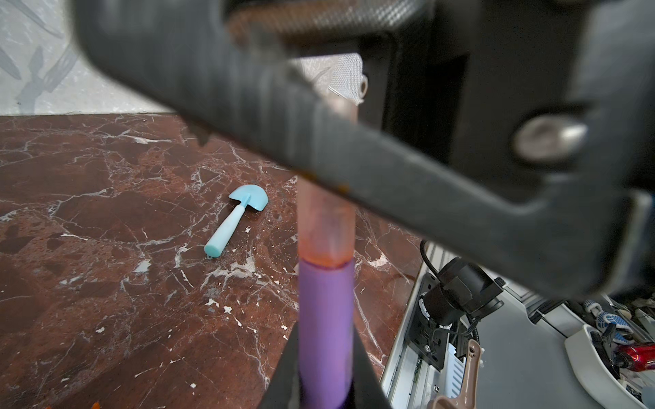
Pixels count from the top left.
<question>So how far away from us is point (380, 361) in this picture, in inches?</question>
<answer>13.8in</answer>
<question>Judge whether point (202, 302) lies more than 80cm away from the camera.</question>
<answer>no</answer>
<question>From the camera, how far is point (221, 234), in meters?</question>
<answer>0.367m</answer>
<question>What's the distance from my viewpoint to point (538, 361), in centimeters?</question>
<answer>49.1cm</answer>
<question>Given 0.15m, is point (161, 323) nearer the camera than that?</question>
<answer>no</answer>
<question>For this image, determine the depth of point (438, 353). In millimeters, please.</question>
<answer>390mm</answer>
